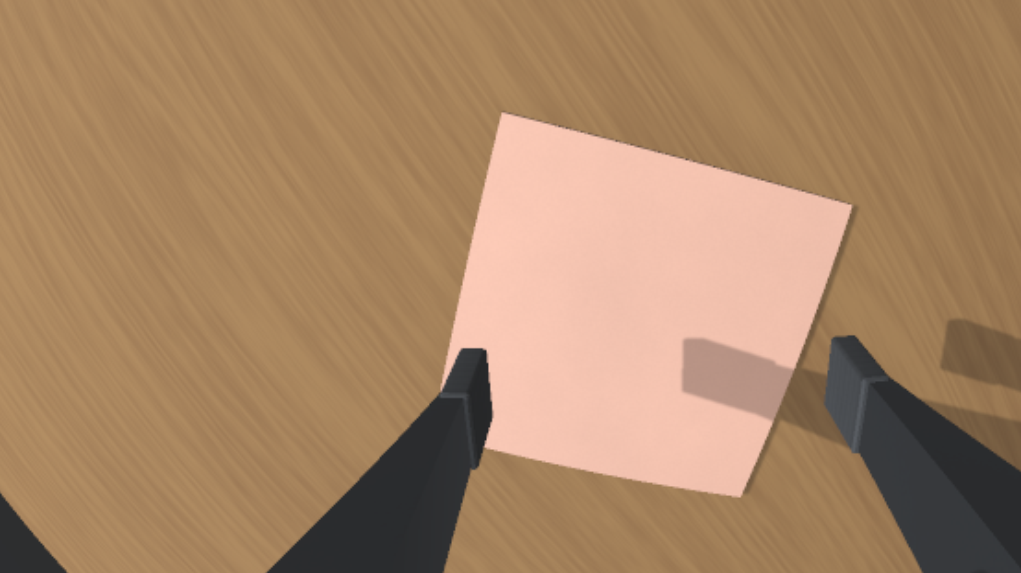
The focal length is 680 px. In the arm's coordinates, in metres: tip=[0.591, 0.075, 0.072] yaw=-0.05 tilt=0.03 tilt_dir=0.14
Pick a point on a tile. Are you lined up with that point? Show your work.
Tile: at (638, 304)
Where the gripper would land: (642, 298)
Gap right in the picture ≈ -0.001 m
Gap up in the picture ≈ -0.002 m
Picture right, in the arm's axes = (cos(yaw), sin(yaw)) = (cos(-0.05), sin(-0.05)) = (0.999, -0.050)
Picture up, in the arm's axes = (-sin(yaw), cos(yaw)) = (0.050, 0.999)
Move = gap right × picture right + gap up × picture up = -0.001 × (0.999, -0.050) + (-0.002) × (0.050, 0.999) = (-0.001, -0.002) m
New position = tip + move = (0.591, 0.075) + (-0.001, -0.002) = (0.590, 0.073) m
Distance to move = √((-0.001)² + (-0.002)²) = 0.002 m
Lined up (within 0.02 m)? 0.002 < 0.02, so yes
